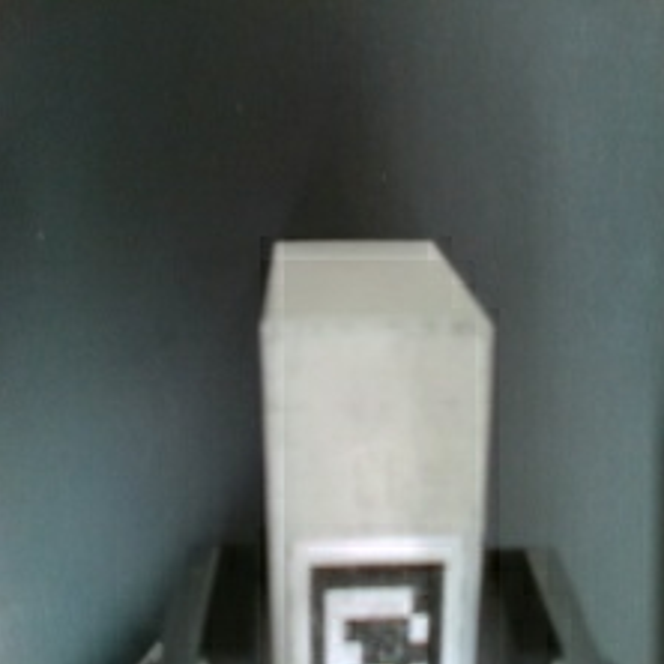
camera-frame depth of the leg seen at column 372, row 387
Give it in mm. about 63 mm
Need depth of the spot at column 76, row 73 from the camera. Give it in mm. about 82 mm
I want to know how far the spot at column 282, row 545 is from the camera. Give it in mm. about 67 mm
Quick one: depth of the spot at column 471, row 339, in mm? about 62 mm
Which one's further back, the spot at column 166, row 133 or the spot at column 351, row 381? the spot at column 166, row 133
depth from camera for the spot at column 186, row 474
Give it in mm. about 95 mm
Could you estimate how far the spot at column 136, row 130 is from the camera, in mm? about 84 mm
